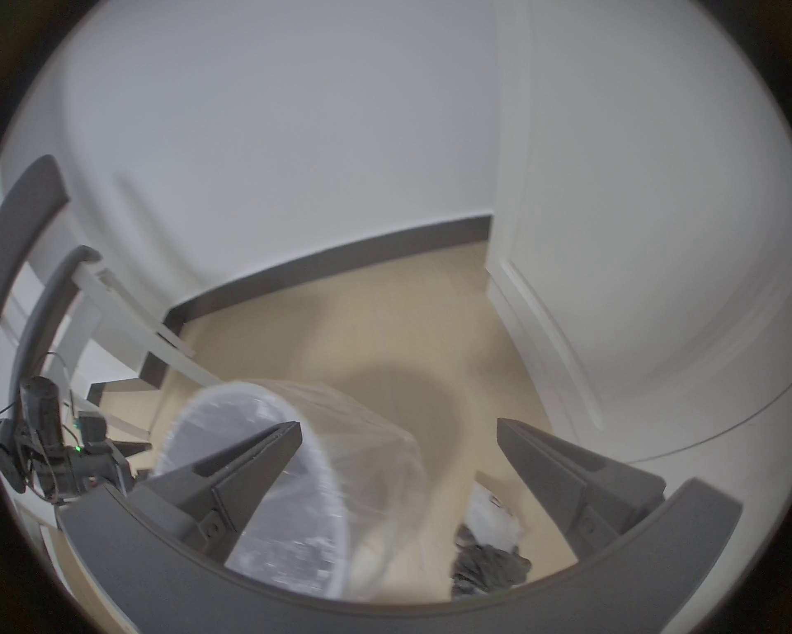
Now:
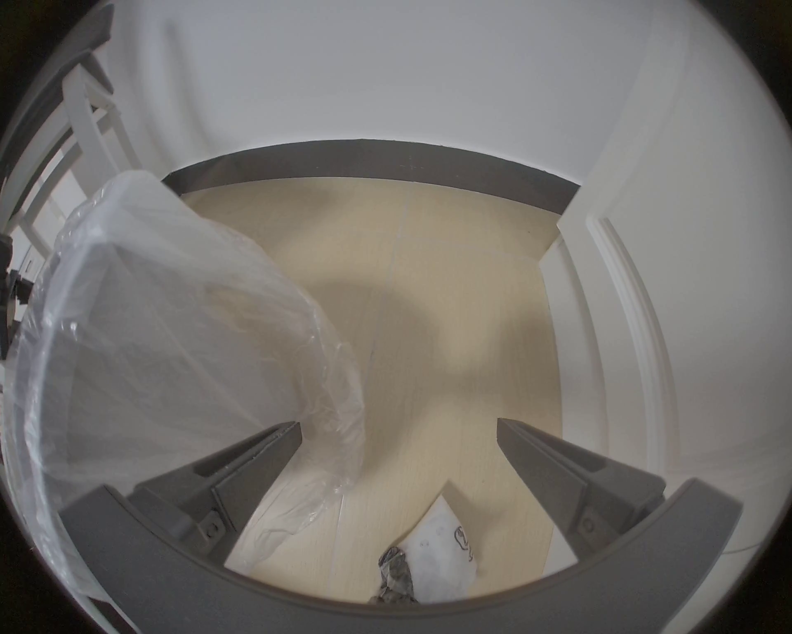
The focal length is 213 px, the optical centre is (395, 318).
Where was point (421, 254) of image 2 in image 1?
[402, 326]
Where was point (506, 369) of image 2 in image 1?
[487, 384]
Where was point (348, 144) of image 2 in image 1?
[316, 256]
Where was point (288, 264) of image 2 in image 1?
[312, 367]
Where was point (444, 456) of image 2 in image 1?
[466, 456]
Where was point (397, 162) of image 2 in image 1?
[358, 256]
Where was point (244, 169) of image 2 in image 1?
[237, 294]
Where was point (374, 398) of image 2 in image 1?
[408, 437]
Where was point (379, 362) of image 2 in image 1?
[402, 412]
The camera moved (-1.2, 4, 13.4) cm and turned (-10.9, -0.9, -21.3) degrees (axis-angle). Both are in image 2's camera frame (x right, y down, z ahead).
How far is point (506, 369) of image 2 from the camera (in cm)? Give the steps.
Match in image 1: (487, 384)
Lens distortion: too large to triangulate
Estimated depth ≈ 25.8 cm
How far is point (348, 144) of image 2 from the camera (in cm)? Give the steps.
Match in image 1: (316, 256)
Lens distortion: too large to triangulate
Estimated depth ≈ 38.3 cm
